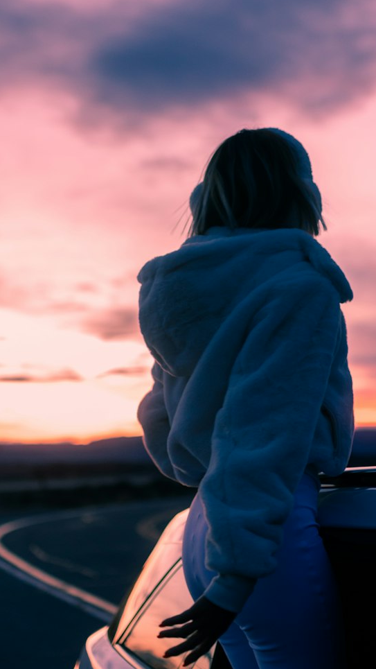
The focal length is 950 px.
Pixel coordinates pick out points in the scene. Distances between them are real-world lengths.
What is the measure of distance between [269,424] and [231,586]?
1.04 ft

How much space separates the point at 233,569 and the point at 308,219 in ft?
2.95

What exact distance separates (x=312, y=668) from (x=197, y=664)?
40 centimetres

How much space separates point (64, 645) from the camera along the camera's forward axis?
8.44 m

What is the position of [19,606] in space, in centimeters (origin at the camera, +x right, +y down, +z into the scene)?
(-175, 283, 1041)

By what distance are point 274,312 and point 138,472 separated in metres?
77.9

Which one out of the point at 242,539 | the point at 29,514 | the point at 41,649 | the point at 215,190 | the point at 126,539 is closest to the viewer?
the point at 242,539

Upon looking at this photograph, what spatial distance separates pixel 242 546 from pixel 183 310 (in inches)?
21.1

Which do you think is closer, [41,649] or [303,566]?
[303,566]

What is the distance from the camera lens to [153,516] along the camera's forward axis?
2487 centimetres

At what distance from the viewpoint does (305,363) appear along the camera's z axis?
1.96 metres

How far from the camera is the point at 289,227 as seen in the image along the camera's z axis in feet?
7.48

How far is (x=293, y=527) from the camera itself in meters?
1.99

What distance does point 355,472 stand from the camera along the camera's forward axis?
217 centimetres

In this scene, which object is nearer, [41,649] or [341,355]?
[341,355]

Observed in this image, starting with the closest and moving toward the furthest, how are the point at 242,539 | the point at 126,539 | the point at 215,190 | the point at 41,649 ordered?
1. the point at 242,539
2. the point at 215,190
3. the point at 41,649
4. the point at 126,539

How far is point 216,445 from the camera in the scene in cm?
196

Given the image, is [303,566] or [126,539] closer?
[303,566]

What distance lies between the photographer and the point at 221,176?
234 cm

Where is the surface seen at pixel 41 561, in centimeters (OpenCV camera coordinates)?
(-210, 326, 1424)

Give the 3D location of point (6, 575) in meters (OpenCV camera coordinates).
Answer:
(-2.32, 3.09, 12.76)

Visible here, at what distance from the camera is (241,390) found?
1.96m

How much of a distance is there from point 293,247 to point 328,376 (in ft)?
0.98
